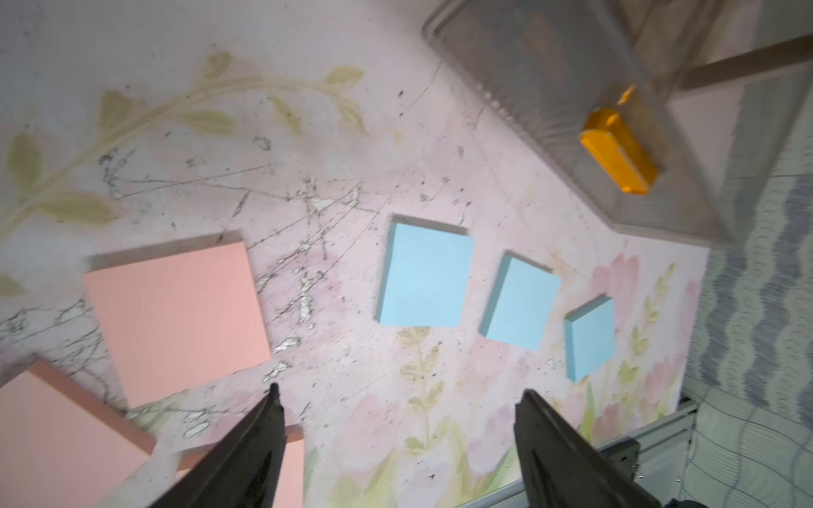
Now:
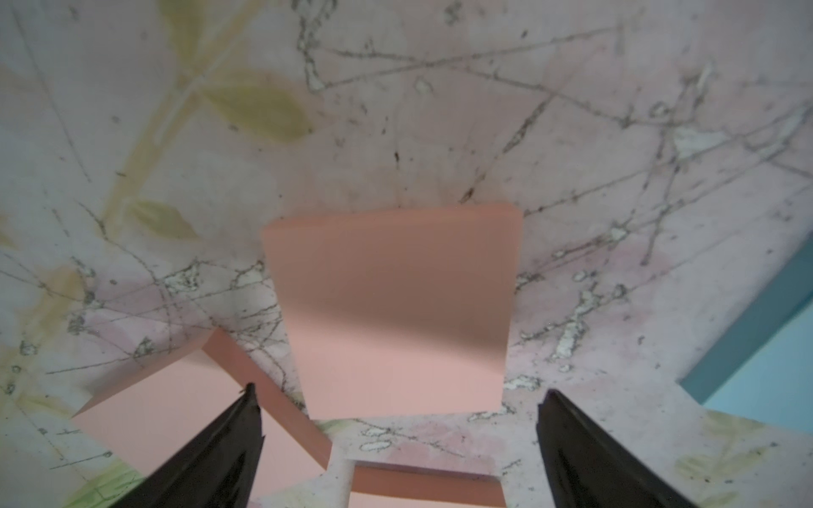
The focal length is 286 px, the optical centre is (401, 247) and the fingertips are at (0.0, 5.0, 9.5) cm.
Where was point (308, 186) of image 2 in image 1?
[116, 247]
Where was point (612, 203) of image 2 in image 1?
[297, 233]
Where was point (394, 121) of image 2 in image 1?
[168, 208]
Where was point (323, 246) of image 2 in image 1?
[128, 277]
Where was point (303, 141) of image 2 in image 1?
[111, 223]
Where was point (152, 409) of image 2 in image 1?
out of view
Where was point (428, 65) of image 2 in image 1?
[182, 183]
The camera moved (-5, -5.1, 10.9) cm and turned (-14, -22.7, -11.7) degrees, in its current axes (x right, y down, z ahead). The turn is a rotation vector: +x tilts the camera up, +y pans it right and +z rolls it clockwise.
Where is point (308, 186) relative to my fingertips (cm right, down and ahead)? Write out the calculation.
Match in image 1: (116, 247)
Lens distortion: small
With the camera's turn undone = (116, 247) rotated by (14, 22.7, 11.7) degrees = (287, 147)
Shift in y = 147 - 186 = -39 px
Pixels from centre = 147 - 247 = -100 px
Depth = (focal length × move down - pixels from centre × move ahead) / shift = (286 × (-5.1) - (-100) × 10.9) / (-39) = (-1458.6 - (-1090)) / (-39) = -368.6 / (-39) = 9.5 cm
Right of the camera = (x - centre x) × depth / focal length = (308 - 401) × 9.5 / 286 = -3.1 cm
Down from the camera = (y - centre y) × depth / focal length = (186 - 247) × 9.5 / 286 = -2.0 cm
From the fingertips = (right, down, depth) - fingertips = (-3.1, -2.0, 9.5) - (0.0, 5.0, 9.5) = (-3.1, -7.0, 0.0) cm
Between the fingers? no
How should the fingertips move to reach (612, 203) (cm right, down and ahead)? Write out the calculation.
Match in image 1: (297, 233)
Lens distortion: small
With the camera's turn undone = (297, 233) rotated by (14, 22.7, 11.7) degrees = (424, 154)
Shift in x = 424 - 612 = -188 px
Pixels from centre = 424 - 401 = 23 px
Depth = (focal length × move right - pixels from centre × move ahead) / shift = (286 × (-5) - 23 × 10.9) / (-188) = (-1430 - 250.7) / (-188) = -1680.7 / (-188) = 8.9 cm
Right of the camera = (x - centre x) × depth / focal length = (612 - 401) × 8.9 / 286 = 6.6 cm
Down from the camera = (y - centre y) × depth / focal length = (203 - 247) × 8.9 / 286 = -1.4 cm
From the fingertips = (right, down, depth) - fingertips = (6.6, -1.4, 8.9) - (0.0, 5.0, 9.5) = (6.6, -6.4, -0.6) cm
Between the fingers? no
